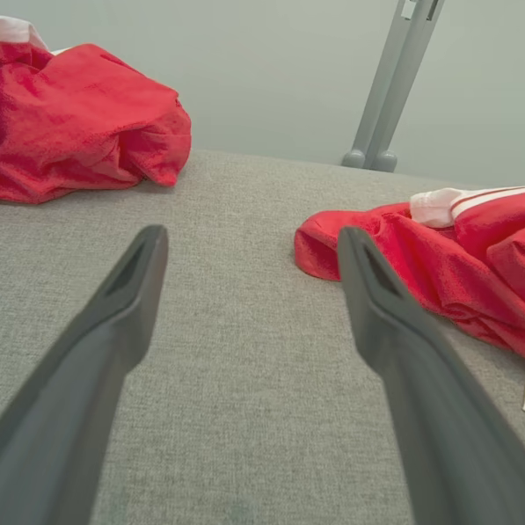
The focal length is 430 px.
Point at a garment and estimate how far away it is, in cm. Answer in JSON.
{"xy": [25, 123], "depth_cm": 26.8}
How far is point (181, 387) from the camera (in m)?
0.19
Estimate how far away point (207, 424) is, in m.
0.18
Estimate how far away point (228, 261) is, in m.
0.27
